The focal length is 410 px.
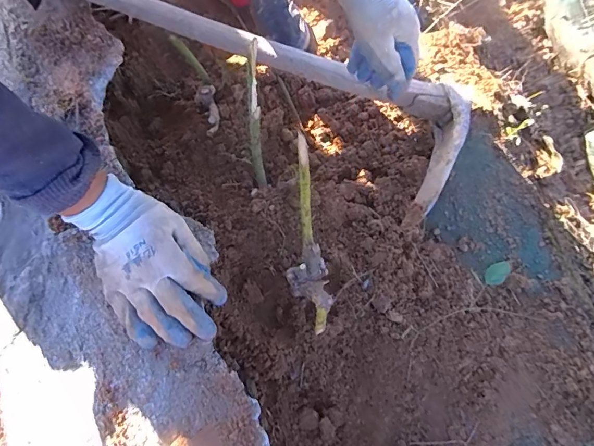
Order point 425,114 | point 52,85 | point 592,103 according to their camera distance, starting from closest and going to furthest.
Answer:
point 52,85
point 425,114
point 592,103

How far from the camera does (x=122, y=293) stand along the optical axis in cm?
37.5

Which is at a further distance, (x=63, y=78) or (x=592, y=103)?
(x=592, y=103)

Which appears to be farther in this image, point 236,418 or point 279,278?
point 279,278

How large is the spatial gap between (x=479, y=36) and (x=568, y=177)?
775 millimetres

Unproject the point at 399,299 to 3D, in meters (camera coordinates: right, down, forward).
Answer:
(0.127, 0.095, 0.502)

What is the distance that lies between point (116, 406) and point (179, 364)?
0.065 m

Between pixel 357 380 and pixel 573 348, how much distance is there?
267mm

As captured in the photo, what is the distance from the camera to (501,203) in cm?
54.7

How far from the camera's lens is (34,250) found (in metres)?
0.472

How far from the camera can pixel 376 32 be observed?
37.4 cm

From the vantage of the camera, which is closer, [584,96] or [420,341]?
[420,341]

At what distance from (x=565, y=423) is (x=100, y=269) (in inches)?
21.57

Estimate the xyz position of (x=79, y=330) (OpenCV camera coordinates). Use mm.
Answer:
(-215, 106, 400)

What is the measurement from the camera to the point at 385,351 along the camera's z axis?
0.502 meters

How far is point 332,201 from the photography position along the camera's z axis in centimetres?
52.6

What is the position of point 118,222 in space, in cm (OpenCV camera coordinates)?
(-16.5, -0.1, 37.4)

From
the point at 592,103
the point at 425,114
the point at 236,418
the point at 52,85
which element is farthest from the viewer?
the point at 592,103

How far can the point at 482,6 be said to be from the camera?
1.540 meters

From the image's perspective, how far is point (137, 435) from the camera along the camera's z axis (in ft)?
1.181

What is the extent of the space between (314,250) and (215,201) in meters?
0.157

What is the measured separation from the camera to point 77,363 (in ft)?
1.335

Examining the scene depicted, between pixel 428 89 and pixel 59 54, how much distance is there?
0.447m
